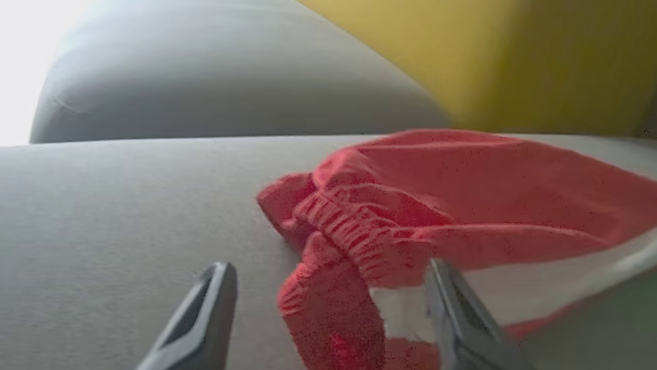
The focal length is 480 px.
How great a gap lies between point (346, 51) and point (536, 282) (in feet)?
2.067

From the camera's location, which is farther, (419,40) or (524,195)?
(419,40)

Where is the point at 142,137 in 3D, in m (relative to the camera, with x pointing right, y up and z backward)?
(-0.218, 0.056, -0.560)

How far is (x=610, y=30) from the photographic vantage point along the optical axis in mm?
648

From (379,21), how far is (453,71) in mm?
255

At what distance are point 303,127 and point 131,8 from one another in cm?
44.5

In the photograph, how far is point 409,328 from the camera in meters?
0.182

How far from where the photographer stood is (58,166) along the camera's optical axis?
338 millimetres

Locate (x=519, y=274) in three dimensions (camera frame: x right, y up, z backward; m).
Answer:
(0.097, -0.045, -0.242)

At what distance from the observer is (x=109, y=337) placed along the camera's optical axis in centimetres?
21.4

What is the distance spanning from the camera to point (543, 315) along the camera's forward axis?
237 millimetres

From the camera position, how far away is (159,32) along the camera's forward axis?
71.8 centimetres

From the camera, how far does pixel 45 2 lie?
2191mm

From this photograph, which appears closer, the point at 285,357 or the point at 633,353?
the point at 285,357

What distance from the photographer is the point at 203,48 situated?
67.8 cm

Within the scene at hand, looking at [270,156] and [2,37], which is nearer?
[270,156]

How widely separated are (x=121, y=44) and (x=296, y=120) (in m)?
0.269
